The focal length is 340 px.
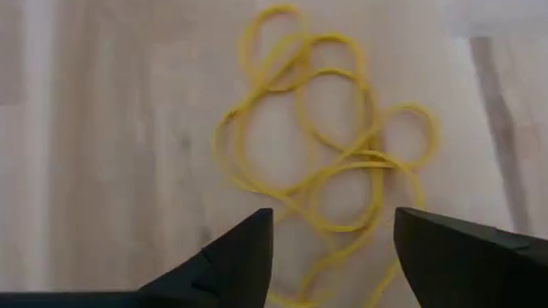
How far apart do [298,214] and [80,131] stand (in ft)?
0.284

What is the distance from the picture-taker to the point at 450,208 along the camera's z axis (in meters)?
0.130

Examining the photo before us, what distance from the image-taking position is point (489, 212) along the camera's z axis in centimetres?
13.0

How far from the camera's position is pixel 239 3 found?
0.472ft

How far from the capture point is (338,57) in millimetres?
141

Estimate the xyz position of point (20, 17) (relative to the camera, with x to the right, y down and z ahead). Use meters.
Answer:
(-0.097, -0.052, 0.140)

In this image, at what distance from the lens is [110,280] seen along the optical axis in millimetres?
122

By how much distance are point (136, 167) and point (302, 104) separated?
0.067 m

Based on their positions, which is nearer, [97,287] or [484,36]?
[97,287]

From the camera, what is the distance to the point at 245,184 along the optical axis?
0.130 m

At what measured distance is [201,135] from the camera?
0.436ft

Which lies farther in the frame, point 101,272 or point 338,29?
point 338,29

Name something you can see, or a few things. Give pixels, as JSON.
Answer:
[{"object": "yellow rubber bands", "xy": [325, 151]}]

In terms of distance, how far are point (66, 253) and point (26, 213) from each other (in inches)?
0.80

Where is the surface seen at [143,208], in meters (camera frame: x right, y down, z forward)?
(-0.047, 0.020, 0.127)

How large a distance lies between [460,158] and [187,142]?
0.109 metres

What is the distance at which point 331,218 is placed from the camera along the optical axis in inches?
5.03
